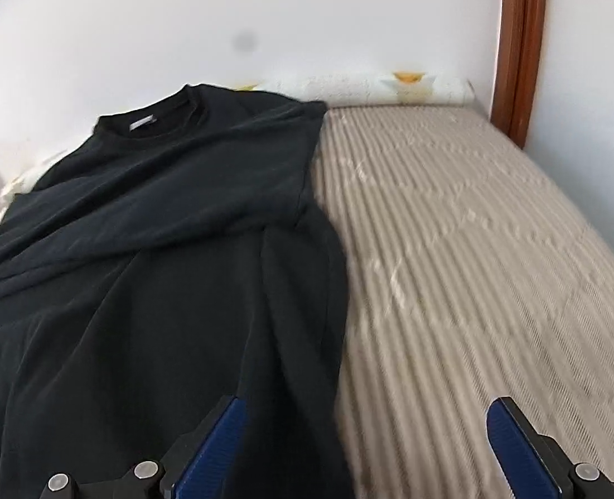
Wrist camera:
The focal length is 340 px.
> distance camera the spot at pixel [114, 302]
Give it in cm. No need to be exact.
20 cm
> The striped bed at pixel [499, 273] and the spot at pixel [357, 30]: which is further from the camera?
The spot at pixel [357, 30]
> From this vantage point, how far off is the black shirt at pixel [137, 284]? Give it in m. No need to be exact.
0.21 m
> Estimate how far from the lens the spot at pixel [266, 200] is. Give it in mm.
269 mm
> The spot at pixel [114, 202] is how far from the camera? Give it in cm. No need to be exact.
32 cm
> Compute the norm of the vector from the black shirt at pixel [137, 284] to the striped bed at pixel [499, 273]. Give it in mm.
240 mm
